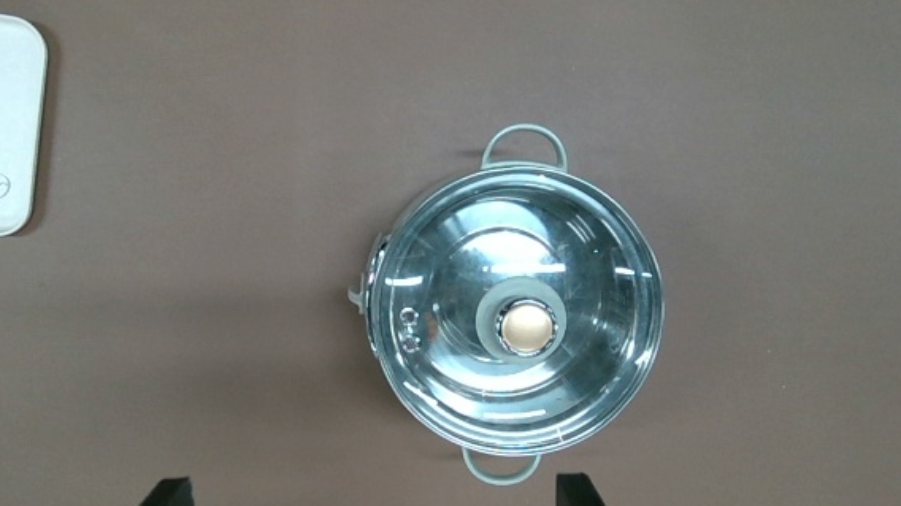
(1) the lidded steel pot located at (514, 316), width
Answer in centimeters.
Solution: 24.2 cm.
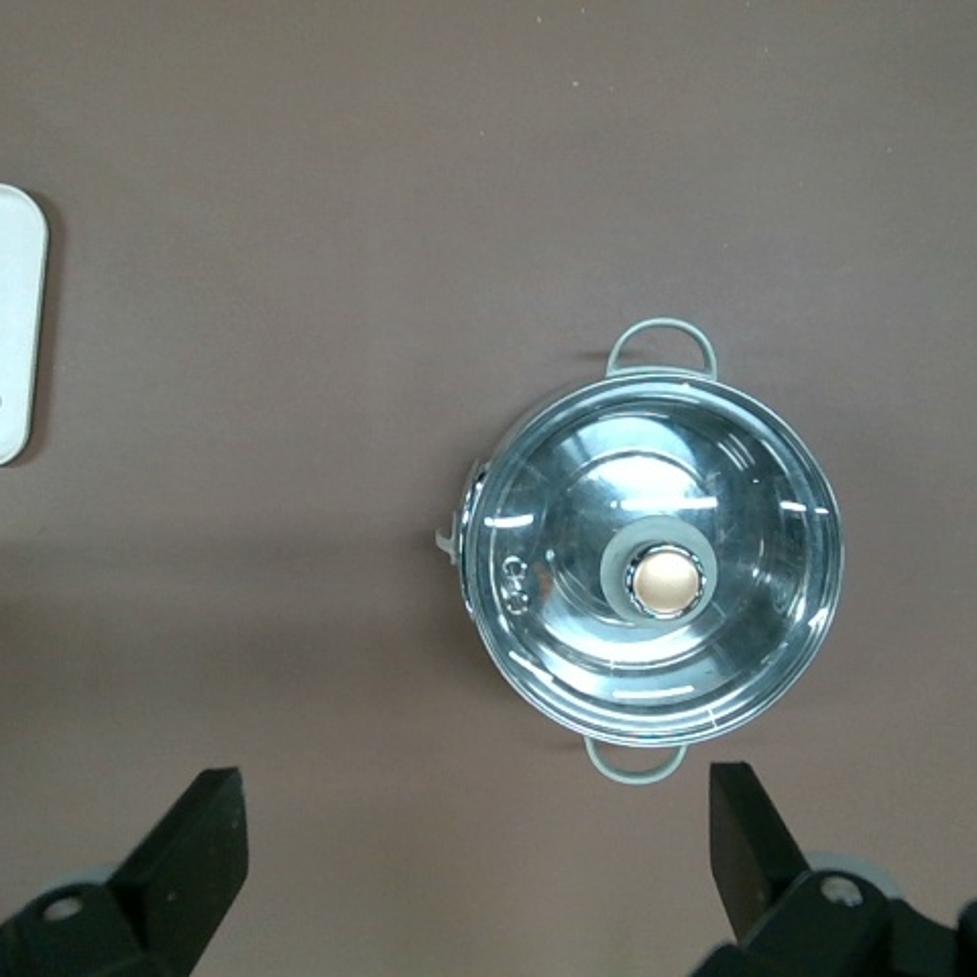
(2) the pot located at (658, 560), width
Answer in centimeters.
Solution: 24.2 cm.
